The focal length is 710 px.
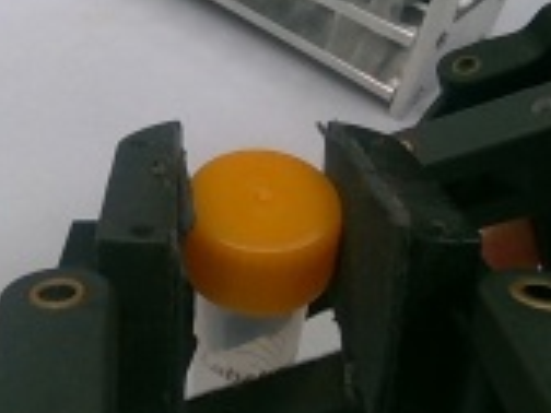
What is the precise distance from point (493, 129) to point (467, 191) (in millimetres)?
10

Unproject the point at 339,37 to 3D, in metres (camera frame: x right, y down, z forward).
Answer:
(0.030, -0.083, 0.352)

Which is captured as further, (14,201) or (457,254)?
(14,201)

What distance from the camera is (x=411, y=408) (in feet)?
0.274

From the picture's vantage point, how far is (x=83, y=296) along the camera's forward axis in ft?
0.233

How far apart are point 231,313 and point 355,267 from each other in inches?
0.71

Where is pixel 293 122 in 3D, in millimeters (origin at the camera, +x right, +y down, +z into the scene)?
(7, -38, 328)

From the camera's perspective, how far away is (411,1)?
0.321 m

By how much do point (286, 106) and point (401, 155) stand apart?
0.233 metres

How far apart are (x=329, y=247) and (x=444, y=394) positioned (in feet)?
0.077

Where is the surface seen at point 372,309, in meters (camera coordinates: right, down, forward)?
(0.011, 0.012, 0.086)

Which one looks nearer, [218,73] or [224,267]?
[224,267]

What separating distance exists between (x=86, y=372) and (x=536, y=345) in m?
0.040

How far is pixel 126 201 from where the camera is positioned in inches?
3.33

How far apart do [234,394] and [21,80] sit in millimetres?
249

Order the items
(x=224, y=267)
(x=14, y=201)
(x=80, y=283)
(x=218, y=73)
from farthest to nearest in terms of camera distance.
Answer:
(x=218, y=73) → (x=14, y=201) → (x=224, y=267) → (x=80, y=283)

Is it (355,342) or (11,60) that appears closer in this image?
(355,342)

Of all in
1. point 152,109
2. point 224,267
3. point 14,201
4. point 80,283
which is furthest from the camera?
point 152,109

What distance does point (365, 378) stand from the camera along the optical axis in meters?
0.087

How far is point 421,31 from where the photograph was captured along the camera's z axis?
1.020ft

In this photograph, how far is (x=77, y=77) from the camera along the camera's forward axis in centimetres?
32.2

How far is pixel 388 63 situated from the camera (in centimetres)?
34.2

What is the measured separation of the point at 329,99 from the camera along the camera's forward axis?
1.128ft
